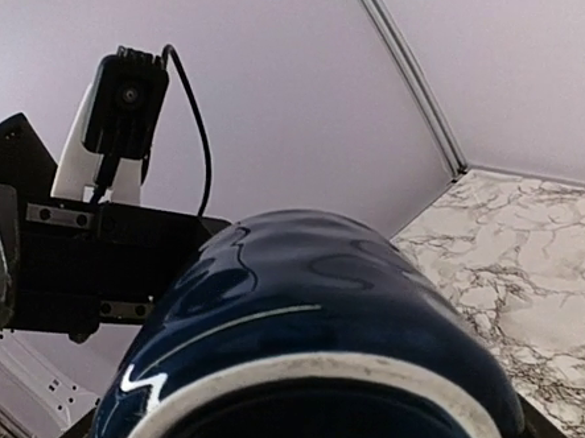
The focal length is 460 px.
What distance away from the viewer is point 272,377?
0.205ft

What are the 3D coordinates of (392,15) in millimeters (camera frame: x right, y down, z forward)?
(187, -378, 774)

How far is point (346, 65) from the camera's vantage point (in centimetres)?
79.7

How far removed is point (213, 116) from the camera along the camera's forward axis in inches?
28.89

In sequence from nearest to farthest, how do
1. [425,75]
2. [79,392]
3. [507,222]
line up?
[79,392] → [507,222] → [425,75]

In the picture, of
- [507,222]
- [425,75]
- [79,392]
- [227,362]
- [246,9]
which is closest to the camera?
[227,362]

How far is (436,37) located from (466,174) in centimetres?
26.5

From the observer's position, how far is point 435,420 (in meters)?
0.064

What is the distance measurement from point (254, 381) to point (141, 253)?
0.179 m

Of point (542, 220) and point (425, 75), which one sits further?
point (425, 75)

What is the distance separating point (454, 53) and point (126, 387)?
76.5 cm

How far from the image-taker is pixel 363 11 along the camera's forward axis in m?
0.791

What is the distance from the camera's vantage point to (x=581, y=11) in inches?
16.90

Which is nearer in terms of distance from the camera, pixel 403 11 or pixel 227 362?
pixel 227 362

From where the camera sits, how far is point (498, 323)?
493 millimetres

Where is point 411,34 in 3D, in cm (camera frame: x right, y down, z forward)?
(21.9, -33.7, 77.0)

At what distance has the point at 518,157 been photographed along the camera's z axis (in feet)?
2.382

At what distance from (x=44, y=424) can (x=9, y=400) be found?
3.17 inches

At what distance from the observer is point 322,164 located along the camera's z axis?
0.816 meters

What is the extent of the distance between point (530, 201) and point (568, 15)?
294mm

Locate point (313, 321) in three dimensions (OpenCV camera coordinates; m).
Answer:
(0.003, 0.015, 0.064)

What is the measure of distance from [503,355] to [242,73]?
0.582 m

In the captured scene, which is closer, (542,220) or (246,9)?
(542,220)
